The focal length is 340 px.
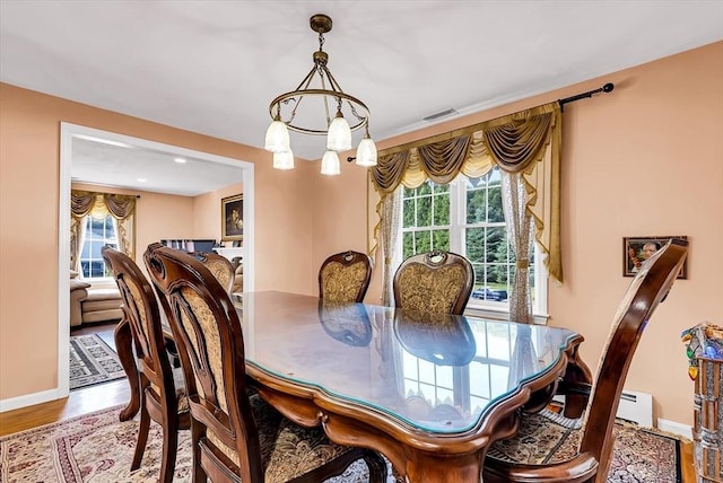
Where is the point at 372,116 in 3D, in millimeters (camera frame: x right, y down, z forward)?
(105, -1224, 3377)

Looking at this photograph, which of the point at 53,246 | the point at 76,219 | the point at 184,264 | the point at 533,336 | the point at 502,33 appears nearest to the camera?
the point at 184,264

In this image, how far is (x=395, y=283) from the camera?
7.75 ft

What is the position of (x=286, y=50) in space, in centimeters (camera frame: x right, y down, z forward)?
(-49, -125, 226)

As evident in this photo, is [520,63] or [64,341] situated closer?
[520,63]

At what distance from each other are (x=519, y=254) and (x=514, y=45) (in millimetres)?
1520

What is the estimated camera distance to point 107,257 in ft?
5.02

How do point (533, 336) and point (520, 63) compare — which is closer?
point (533, 336)

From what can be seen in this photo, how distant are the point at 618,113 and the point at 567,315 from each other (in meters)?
1.52

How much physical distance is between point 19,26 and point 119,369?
295 centimetres

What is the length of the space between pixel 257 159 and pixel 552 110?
3233 millimetres

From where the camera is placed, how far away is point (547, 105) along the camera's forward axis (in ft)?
8.89

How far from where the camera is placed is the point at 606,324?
249cm

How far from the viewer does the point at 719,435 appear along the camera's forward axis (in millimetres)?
1372

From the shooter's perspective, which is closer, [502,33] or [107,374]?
[502,33]

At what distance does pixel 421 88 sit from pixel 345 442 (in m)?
2.66

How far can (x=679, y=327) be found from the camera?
222 cm

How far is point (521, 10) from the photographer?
1.90m

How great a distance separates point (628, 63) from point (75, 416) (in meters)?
4.65

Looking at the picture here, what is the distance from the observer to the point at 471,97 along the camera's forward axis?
9.75 feet

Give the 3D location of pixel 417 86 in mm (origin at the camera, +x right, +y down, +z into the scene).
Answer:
(449, -1247, 2766)

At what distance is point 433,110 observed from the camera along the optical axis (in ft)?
10.6

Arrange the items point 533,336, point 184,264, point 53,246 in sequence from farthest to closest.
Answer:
point 53,246 > point 533,336 > point 184,264
